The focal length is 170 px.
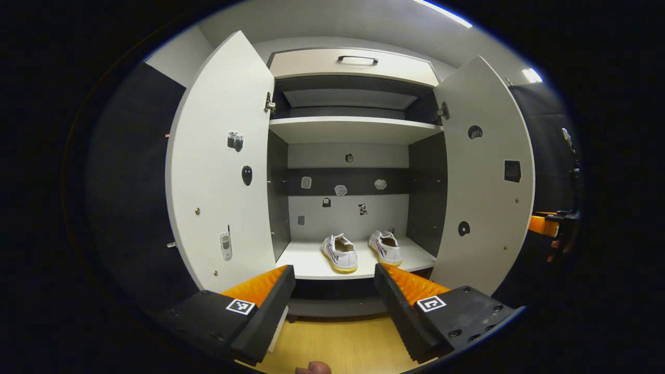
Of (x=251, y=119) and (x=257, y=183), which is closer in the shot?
(x=251, y=119)

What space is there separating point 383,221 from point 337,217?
0.628ft

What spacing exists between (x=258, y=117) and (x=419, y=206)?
0.587m

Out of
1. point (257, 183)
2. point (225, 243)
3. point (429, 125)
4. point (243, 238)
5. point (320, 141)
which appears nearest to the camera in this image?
point (225, 243)

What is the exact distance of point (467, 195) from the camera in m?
0.289

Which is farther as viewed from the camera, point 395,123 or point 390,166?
point 390,166

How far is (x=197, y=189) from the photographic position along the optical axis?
0.149 m

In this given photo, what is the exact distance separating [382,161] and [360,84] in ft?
1.126

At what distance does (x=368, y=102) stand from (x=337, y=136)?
0.225 metres

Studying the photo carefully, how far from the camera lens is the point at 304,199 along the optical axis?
64.6 cm

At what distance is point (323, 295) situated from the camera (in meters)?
0.487

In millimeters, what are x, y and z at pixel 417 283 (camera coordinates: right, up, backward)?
(63, -79, -91)

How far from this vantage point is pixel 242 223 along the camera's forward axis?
0.253 metres

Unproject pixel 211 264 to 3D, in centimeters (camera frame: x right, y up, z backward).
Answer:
(-15.6, -11.2, -15.3)

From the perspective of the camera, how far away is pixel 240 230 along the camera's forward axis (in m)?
0.243

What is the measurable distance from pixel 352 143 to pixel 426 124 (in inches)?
12.09

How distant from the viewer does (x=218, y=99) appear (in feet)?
0.527

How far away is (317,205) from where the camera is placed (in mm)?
649

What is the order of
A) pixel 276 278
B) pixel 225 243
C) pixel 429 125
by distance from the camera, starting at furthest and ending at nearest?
pixel 429 125
pixel 225 243
pixel 276 278

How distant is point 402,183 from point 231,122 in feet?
2.066

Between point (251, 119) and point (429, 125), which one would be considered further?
point (429, 125)

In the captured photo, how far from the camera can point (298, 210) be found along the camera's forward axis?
0.650m

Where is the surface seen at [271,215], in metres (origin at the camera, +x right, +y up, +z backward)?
(-0.164, -0.084, -0.431)
